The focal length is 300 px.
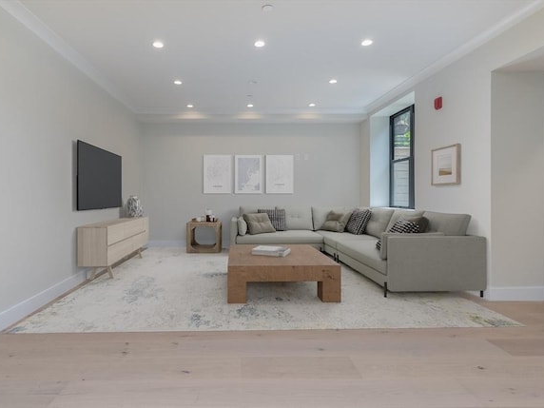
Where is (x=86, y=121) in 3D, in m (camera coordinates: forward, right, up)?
(3.89, -2.36, 1.05)

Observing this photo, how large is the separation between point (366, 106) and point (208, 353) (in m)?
5.17

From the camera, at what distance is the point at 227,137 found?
20.3ft

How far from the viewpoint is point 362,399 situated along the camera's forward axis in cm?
154

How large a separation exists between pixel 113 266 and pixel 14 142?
7.96 feet

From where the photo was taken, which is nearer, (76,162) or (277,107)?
(76,162)

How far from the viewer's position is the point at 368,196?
5.80 meters

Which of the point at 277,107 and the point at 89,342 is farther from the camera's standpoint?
the point at 277,107

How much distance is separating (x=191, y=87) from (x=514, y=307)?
480 cm

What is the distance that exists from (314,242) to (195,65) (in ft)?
10.2

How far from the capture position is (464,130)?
3.39 meters

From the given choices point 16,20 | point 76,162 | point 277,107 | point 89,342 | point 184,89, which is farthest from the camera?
point 277,107

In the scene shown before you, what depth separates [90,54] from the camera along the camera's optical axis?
3530 mm

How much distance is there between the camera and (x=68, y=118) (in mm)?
3465

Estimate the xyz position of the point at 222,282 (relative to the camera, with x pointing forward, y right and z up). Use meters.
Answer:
(3.64, -0.59, -0.95)

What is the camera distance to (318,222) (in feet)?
19.1

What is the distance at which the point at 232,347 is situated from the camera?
2.10 m

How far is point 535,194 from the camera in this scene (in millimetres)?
3052

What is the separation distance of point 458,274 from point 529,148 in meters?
1.46

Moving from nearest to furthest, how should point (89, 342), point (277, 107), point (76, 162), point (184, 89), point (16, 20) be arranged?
point (89, 342) → point (16, 20) → point (76, 162) → point (184, 89) → point (277, 107)

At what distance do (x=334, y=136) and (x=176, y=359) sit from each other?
207 inches

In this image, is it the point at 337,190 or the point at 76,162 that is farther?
the point at 337,190

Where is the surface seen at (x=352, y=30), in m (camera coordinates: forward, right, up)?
(3.00, 0.80, 1.72)
